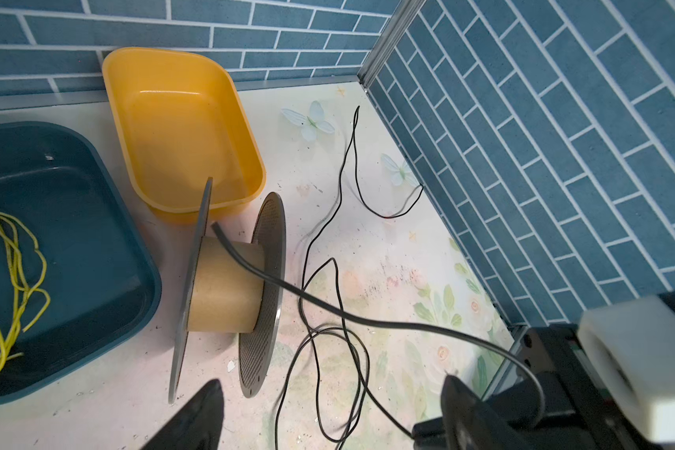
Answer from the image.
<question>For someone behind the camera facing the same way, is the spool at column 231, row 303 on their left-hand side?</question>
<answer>yes</answer>
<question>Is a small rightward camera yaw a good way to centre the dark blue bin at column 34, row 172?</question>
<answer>no</answer>
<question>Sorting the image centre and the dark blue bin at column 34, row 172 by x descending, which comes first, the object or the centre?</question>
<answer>the centre</answer>
